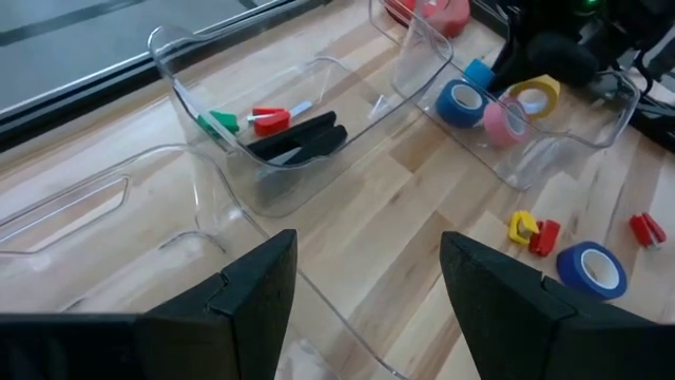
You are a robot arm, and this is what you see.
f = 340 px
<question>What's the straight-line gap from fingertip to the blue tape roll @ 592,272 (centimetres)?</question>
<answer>37.2</answer>
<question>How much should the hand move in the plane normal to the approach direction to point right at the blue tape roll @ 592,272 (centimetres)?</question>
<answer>26.1 to the right, 15.0 down</answer>
